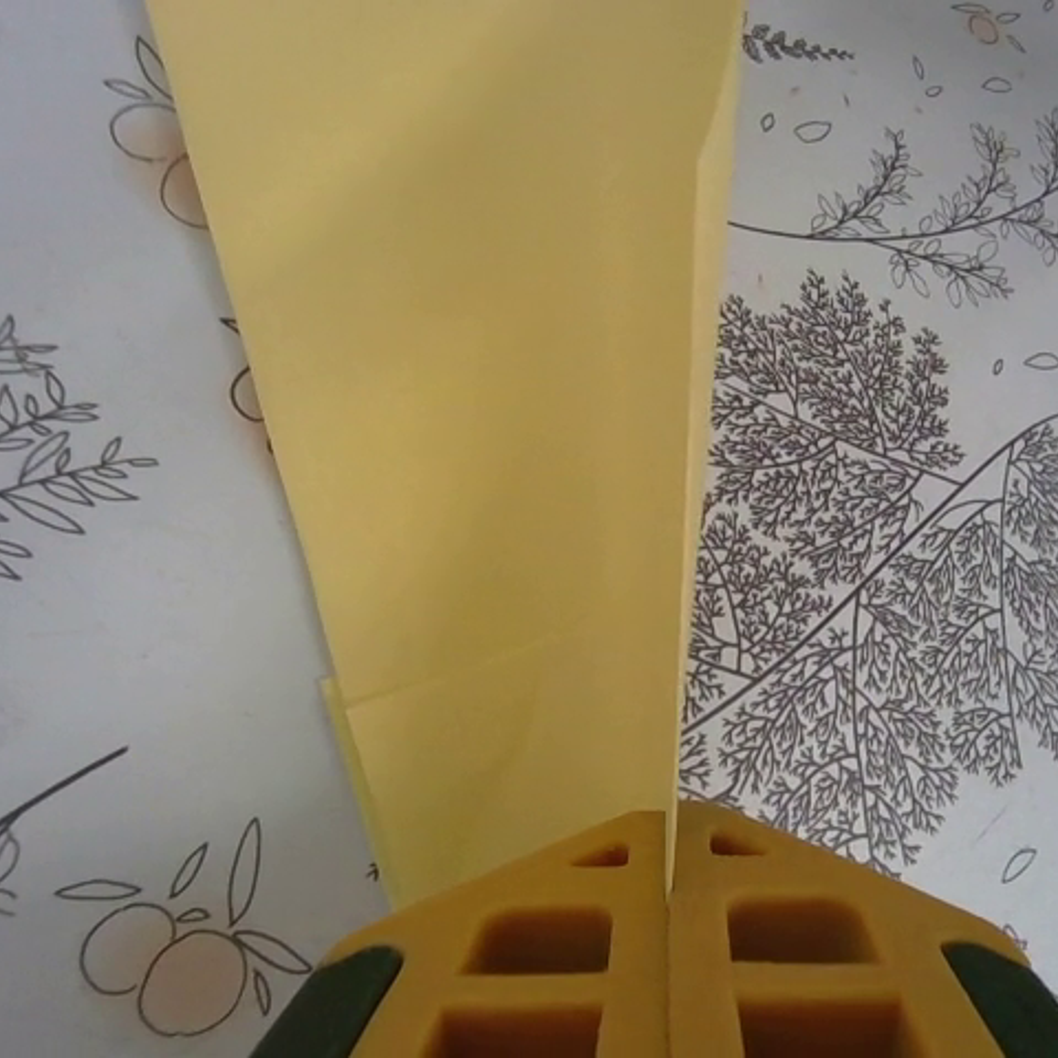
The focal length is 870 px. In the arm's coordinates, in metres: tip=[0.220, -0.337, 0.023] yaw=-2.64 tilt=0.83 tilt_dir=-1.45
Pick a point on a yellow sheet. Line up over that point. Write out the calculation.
Yellow sheet: at (468, 197)
Where the gripper would land: (620, 846)
Gap right in the picture ≈ -0.024 m
Gap up in the picture ≈ 0.086 m
Picture right, in the arm's axes = (cos(yaw), sin(yaw)) = (cos(-2.64), sin(-2.64)) = (-0.877, -0.481)
Picture up, in the arm's axes = (-sin(yaw), cos(yaw)) = (0.481, -0.877)
Move = gap right × picture right + gap up × picture up = -0.024 × (-0.877, -0.481) + 0.086 × (0.481, -0.877) = (0.062, -0.064) m
Goal = tip + move = (0.220, -0.337) + (0.062, -0.064) = (0.282, -0.401) m
Length of the move = √(0.062² + (-0.064)²) = 0.089 m
Already lined up (within 0.02 m)? 0.089 ≥ 0.02, so no
